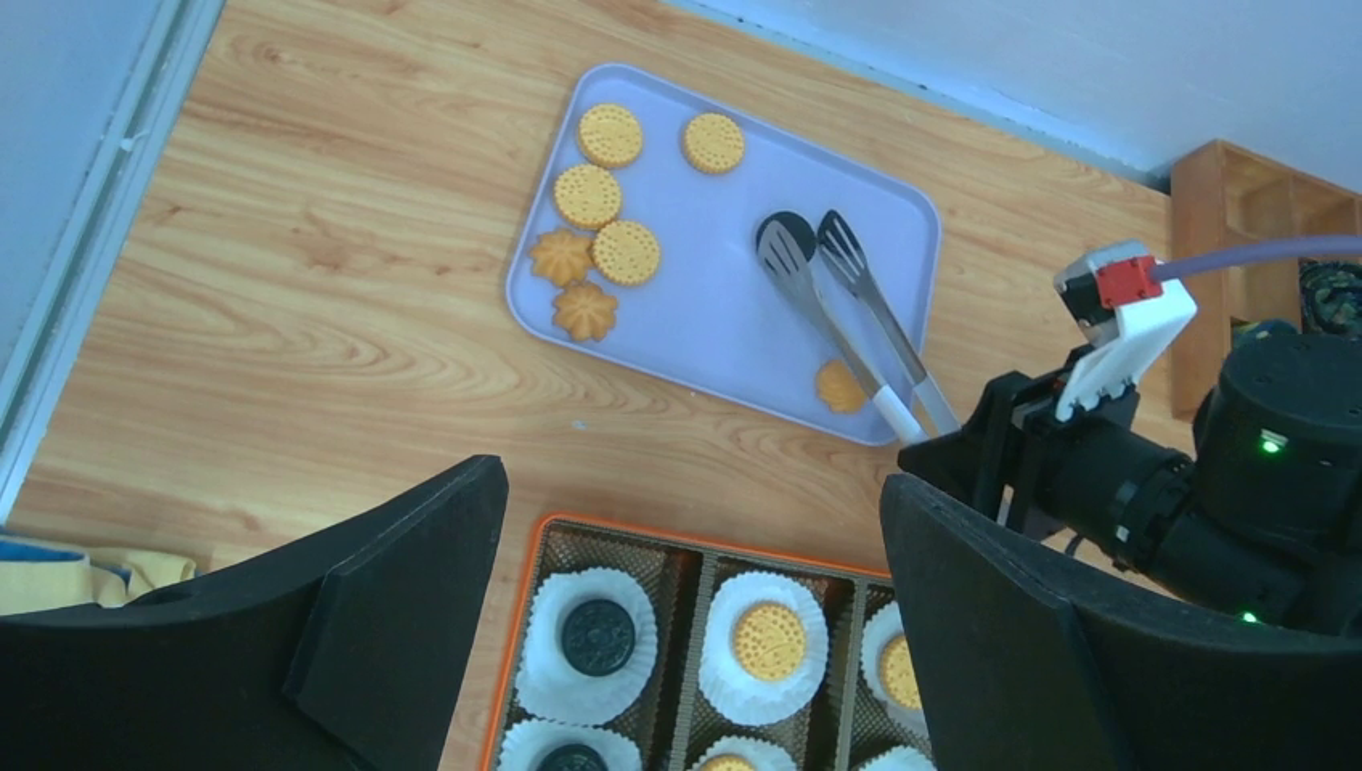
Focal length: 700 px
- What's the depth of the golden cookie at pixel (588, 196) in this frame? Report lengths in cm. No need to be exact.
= 48
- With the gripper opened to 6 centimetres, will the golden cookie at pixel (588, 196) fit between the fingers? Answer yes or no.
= yes
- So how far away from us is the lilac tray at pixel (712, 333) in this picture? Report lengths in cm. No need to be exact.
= 50
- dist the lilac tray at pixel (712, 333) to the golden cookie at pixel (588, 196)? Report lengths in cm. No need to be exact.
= 13
